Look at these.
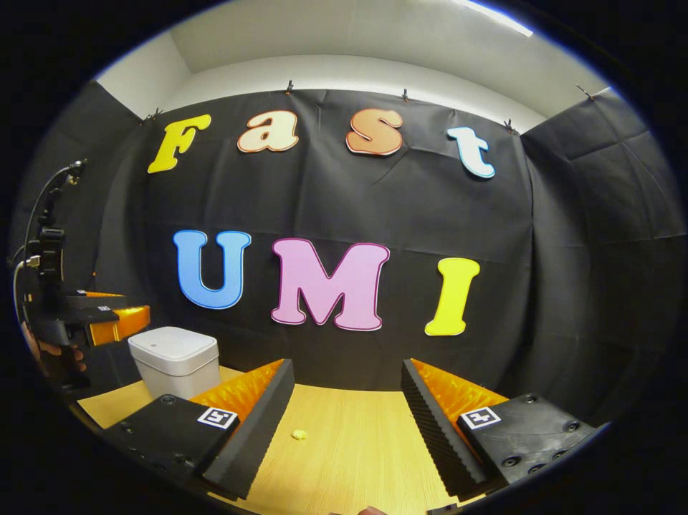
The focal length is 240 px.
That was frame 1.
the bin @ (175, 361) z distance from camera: 13.7 inches
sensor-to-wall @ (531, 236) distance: 25.7 inches
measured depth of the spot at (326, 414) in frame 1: 22.3 inches
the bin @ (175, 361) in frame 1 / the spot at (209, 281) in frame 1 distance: 16.5 inches
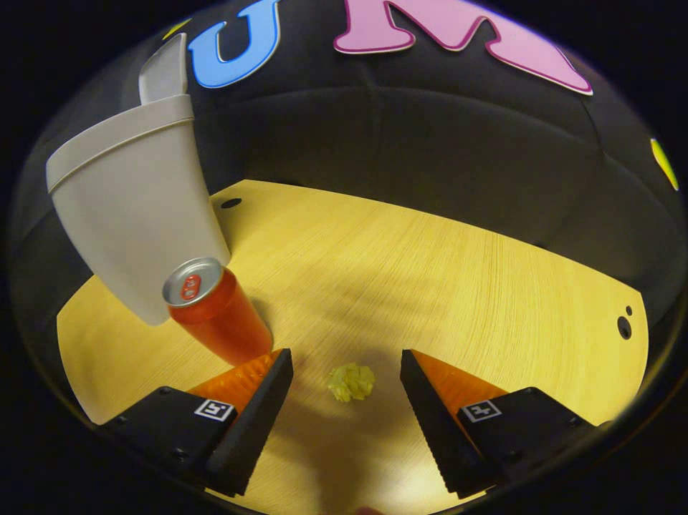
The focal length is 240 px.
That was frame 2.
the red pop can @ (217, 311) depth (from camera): 5.2 inches
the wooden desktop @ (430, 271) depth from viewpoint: 10.7 inches
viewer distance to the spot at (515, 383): 5.5 inches
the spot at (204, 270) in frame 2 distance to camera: 5.6 inches
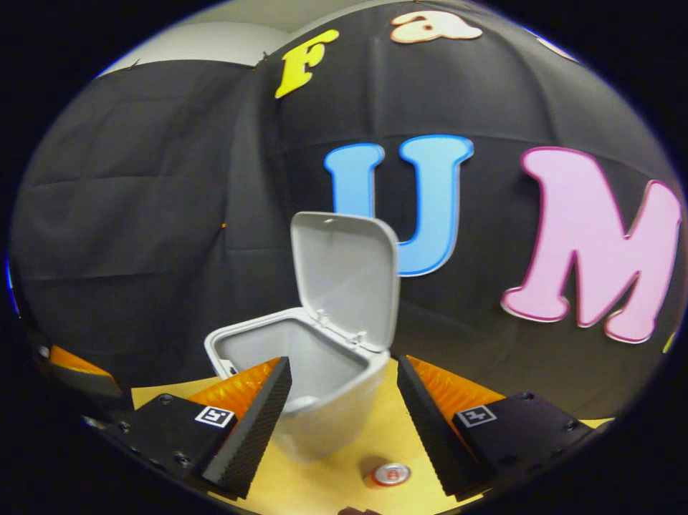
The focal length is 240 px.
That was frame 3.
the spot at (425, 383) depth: 4.0 inches
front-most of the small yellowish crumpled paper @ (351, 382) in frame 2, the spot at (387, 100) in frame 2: the small yellowish crumpled paper @ (351, 382) in frame 2
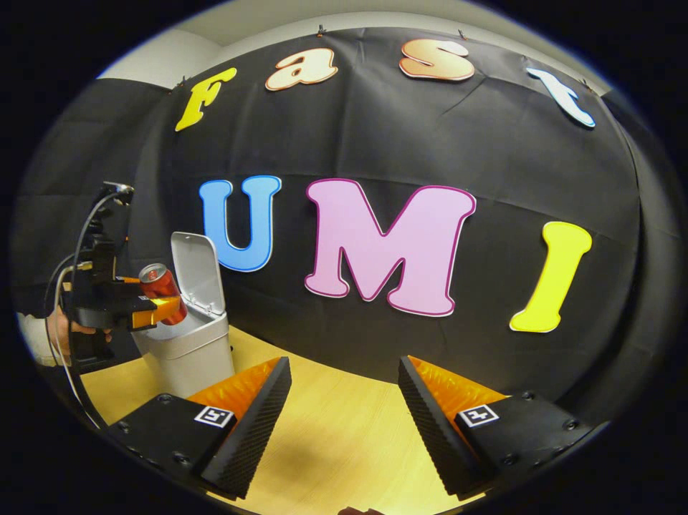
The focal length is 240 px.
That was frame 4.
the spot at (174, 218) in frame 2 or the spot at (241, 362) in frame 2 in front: the spot at (241, 362) in frame 2
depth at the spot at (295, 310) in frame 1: 27.6 inches
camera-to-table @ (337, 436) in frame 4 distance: 14.6 inches
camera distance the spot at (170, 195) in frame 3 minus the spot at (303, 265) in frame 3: 7.3 inches
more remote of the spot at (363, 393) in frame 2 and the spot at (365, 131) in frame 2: the spot at (365, 131) in frame 2
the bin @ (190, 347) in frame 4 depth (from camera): 13.0 inches
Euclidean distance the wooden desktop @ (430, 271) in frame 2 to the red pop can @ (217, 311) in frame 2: 9.4 inches
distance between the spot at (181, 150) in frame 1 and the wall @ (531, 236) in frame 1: 59.4 inches
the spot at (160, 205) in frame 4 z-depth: 29.7 inches
